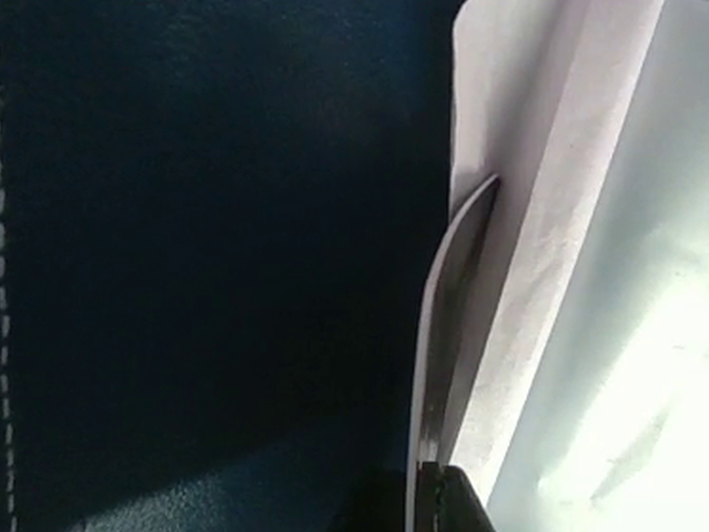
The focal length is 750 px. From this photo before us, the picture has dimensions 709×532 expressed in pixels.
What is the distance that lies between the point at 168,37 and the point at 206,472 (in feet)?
0.201

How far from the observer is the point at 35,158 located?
76mm

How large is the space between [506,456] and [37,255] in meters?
0.074

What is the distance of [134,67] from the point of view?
7.6 cm

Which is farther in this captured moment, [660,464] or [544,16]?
[660,464]

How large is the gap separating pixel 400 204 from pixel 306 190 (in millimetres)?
15

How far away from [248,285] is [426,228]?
0.088 ft

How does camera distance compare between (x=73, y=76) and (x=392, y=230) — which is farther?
(x=392, y=230)

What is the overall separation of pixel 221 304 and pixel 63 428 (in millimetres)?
24

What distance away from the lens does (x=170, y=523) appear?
109 mm

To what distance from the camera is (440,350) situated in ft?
0.339

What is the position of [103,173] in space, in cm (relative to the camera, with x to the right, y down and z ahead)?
(-2.6, -1.0, 8.0)

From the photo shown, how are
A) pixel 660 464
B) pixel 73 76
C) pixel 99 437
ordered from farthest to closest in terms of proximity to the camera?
pixel 660 464
pixel 99 437
pixel 73 76

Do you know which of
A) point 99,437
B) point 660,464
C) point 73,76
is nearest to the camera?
point 73,76

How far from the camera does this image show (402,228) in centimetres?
10.3

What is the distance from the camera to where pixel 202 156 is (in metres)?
0.084

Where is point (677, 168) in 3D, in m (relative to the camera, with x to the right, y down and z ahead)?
(0.043, -0.013, 0.097)

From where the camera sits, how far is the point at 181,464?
0.105m

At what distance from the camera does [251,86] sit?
3.25 inches

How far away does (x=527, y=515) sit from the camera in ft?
0.399

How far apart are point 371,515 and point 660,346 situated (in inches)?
2.13

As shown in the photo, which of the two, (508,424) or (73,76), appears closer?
(73,76)

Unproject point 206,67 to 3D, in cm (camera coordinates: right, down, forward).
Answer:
(-1.6, -2.1, 7.9)
